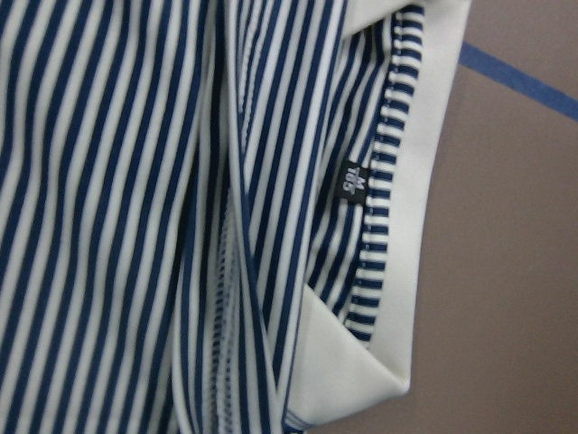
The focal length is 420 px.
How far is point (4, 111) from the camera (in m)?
0.120
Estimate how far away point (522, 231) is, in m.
0.191
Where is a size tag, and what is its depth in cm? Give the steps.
Position in the image: (352, 180)
Opposite edges: (348, 200), (356, 163)
Size in pixels = √((356 - 348)² + (200 - 163)²) = 38 px
Real size ≈ 1.4 cm
Distance from the camera = focal length × real size / size in pixels = 420 × 1.4 / 38 = 15.5 cm
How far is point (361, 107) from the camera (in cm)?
15.6
